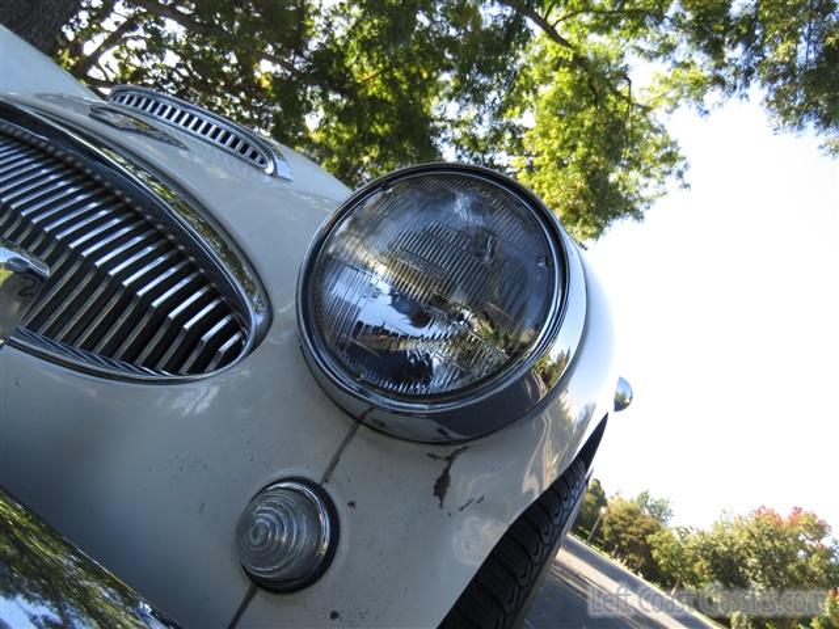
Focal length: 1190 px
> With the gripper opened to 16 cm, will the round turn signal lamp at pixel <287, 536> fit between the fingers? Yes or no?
Yes.
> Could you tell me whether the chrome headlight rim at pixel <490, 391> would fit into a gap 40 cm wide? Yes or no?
Yes.
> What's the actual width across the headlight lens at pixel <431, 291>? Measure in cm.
18.0 cm.
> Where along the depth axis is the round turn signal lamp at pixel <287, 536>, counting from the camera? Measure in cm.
73.5 cm.
